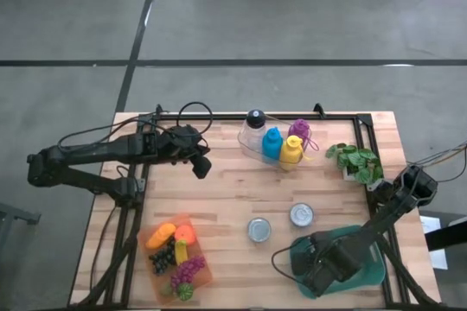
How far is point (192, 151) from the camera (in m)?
0.799
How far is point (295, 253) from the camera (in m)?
0.802
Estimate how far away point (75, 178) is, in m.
0.770
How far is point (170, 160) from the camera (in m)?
0.764
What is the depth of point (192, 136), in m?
0.776
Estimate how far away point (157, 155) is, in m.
0.695
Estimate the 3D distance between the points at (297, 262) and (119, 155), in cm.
55.9
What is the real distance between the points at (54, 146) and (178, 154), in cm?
29.7
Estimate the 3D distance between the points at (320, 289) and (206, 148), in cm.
51.6
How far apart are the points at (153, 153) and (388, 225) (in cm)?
58.7
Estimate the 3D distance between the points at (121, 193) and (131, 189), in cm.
3.9
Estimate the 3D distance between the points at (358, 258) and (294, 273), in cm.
21.9
